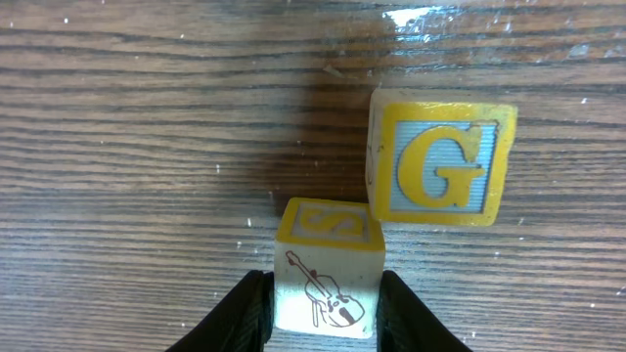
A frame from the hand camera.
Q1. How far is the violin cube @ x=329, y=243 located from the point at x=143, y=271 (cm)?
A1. roughly 8.9 cm

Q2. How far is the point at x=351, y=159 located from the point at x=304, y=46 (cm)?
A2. roughly 3.8 cm

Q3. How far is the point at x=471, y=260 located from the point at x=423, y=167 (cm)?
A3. roughly 6.1 cm

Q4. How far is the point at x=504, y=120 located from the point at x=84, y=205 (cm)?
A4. roughly 14.3 cm

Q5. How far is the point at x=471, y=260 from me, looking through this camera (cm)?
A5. That's 11.4 cm.

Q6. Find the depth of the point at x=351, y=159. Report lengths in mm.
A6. I'd say 106 mm.

